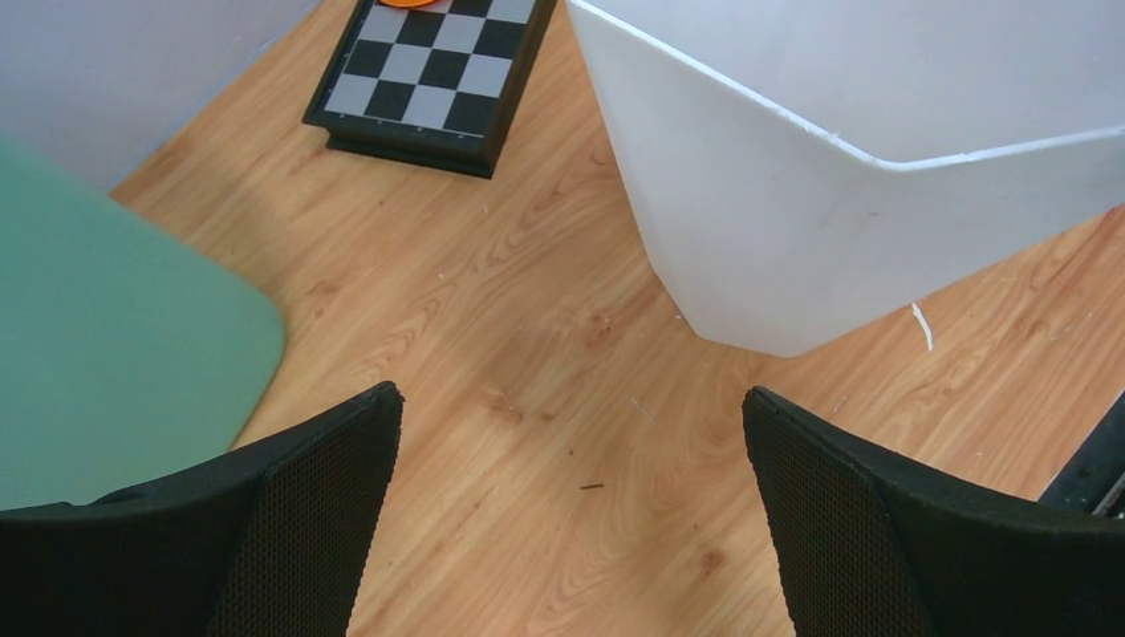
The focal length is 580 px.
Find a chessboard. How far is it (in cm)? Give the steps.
Location: (419, 92)
Edges: (334, 53), (523, 89)
Size in the image = sqrt((523 - 334)**2 + (89 - 53)**2) = 192 px
True size ~ 16.4 cm
Depth = focal length * true size / size in the image = 580 * 16.4 / 192 = 49.5 cm
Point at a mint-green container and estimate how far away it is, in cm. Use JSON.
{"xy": [142, 337], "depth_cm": 31.3}
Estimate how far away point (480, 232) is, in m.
0.450
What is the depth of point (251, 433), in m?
0.430
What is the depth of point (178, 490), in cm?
7.8
